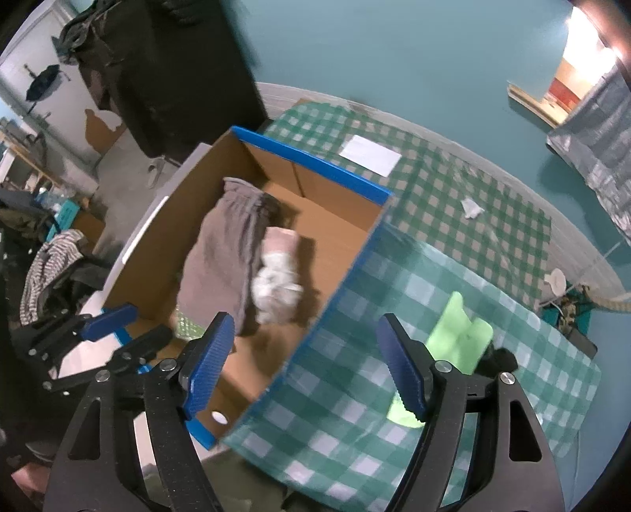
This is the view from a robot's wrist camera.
The green checked tablecloth at column 434, row 205 lies at a distance from the light green cloth at column 453, row 338 of about 52.4 cm.
The grey cloth mitt at column 221, row 256 lies at a distance from the crumpled white scrap at column 471, row 207 of about 73.0 cm.
The surface at column 128, row 173 lies at a distance from the white paper at column 368, row 154 of about 191.3 cm.
The surface at column 328, row 75 lies at a distance from the surface at column 194, row 315 of about 89.5 cm.
The surface at column 379, row 204 lies at a distance from the surface at column 108, row 221 of about 202.9 cm.
The surface at column 279, row 321 lies at a distance from the surface at column 115, row 368 of about 18.7 cm.
The estimated depth of the green checked tablecloth at column 434, row 205 from the camera is 66.0 cm.
The estimated depth of the light green cloth at column 453, row 338 from the camera is 25.3 cm.
